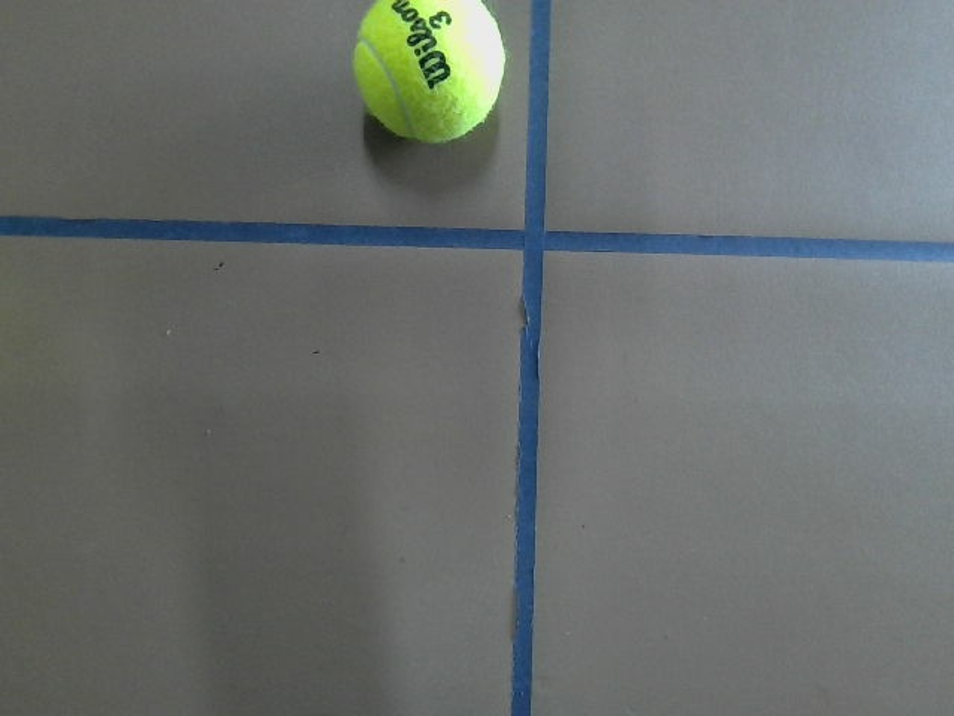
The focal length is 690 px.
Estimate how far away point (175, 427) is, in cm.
34.9
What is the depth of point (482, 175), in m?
0.352
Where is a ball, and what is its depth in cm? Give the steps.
Pixel: (428, 55)
Endpoints: (355, 71), (503, 71)
Size in the image = 503 - 355 = 148 px
Actual size ≈ 6.5 cm
Depth = focal length * actual size / size in the image = 690 * 6.5 / 148 = 30.3 cm
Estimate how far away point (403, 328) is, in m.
0.352
